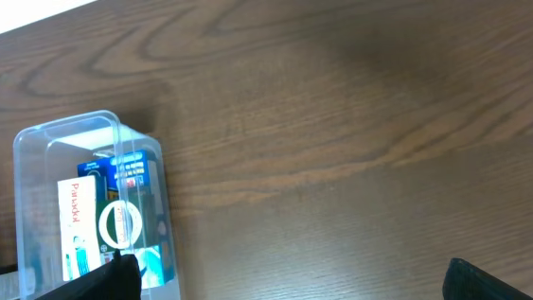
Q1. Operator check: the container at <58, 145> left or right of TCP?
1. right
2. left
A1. 2

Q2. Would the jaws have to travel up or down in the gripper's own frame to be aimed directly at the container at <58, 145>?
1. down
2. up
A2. 1

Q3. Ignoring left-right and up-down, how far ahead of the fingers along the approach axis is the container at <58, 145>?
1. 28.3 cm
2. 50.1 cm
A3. 1

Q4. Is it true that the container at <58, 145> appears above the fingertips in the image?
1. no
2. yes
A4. 2

